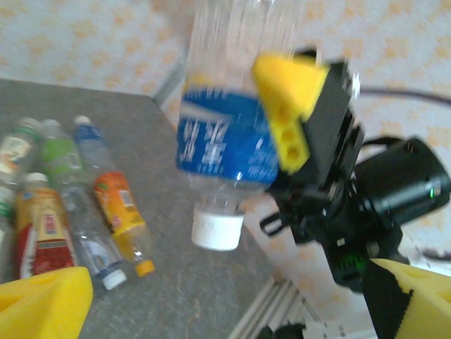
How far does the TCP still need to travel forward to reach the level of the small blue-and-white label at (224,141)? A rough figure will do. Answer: 7 centimeters
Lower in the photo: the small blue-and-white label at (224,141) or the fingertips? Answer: the fingertips
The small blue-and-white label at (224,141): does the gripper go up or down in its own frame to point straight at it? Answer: up
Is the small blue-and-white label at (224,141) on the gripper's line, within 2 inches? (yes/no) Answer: yes
